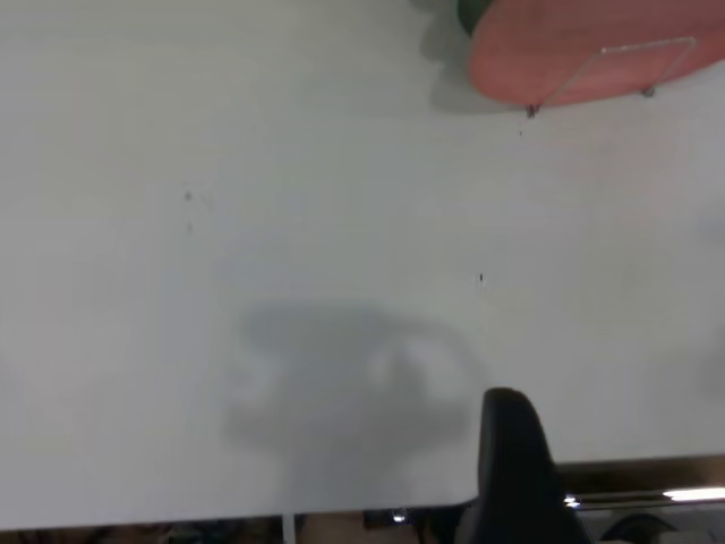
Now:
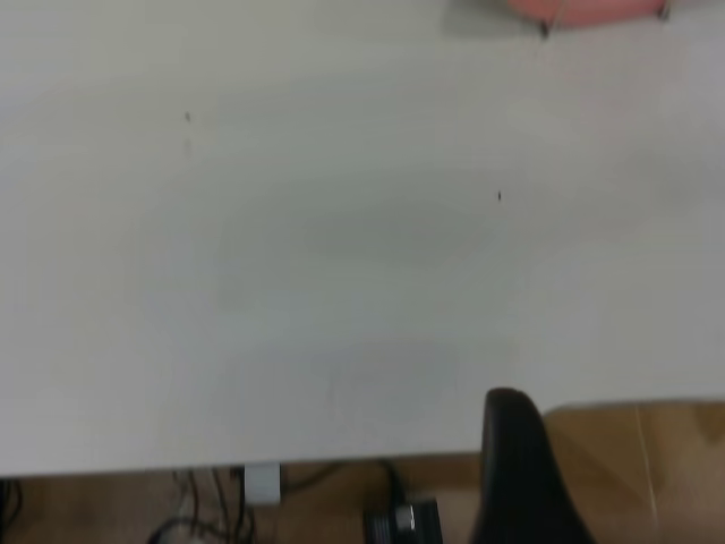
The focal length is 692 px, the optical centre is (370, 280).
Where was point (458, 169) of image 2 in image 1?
[445, 251]
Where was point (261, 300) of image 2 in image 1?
[267, 377]
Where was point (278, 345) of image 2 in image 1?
[284, 418]
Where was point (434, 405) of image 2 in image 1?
[420, 471]
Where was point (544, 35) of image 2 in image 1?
[531, 112]
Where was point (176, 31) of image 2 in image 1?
[169, 100]
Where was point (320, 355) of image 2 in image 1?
[321, 427]
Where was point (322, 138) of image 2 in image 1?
[317, 218]
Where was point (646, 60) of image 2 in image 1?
[627, 141]
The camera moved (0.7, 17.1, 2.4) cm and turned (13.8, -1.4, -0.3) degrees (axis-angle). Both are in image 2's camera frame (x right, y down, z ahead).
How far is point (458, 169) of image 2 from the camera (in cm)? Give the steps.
In image 1: (445, 251)
Lens distortion: small
With the camera's turn undone = (445, 251) rotated by (-13.8, 1.4, 0.3) degrees = (464, 420)
Parallax in y = 420 - 169 = 251 px
Pixels from centre = 420 - 280 = 140 px
Depth = (focal length · move down - pixels from centre · move ahead) / parallax = (692 · 17.1 - 140 · 2.4) / 251 = (11833.2 - 336) / 251 = 11497.2 / 251 = 45.8 cm
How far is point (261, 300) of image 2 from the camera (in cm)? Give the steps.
In image 1: (267, 377)
Lens distortion: small
With the camera's turn undone = (267, 377) rotated by (-13.8, 1.4, 0.3) degrees = (277, 555)
Parallax in y = 555 - 300 = 255 px
Pixels from centre = 555 - 280 = 275 px
Depth = (focal length · move down - pixels from centre · move ahead) / parallax = (692 · 17.1 - 275 · 2.4) / 255 = (11833.2 - 660) / 255 = 11173.2 / 255 = 43.8 cm
